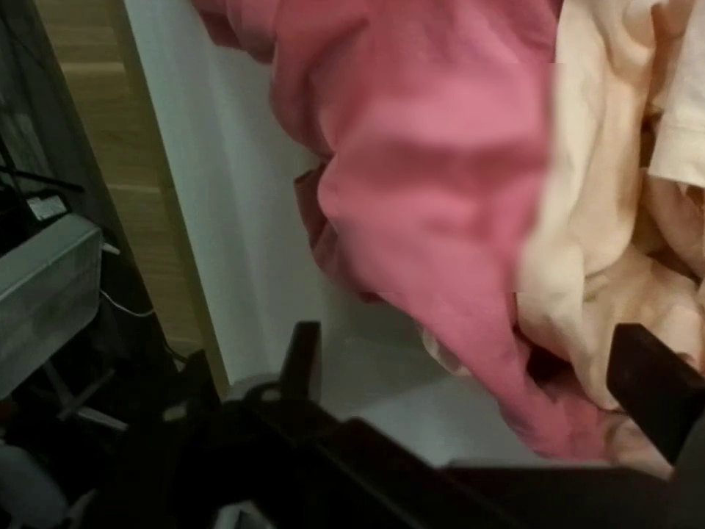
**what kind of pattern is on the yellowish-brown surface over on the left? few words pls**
wood grain

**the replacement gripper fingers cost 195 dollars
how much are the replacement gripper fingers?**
195 dollars

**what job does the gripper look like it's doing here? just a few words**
handling cloth or laundry

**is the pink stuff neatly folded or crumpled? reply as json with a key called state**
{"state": "crumpled"}

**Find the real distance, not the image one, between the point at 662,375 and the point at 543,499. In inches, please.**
2.5

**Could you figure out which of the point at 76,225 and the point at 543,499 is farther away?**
point at 76,225

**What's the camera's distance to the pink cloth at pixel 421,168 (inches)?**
8.2

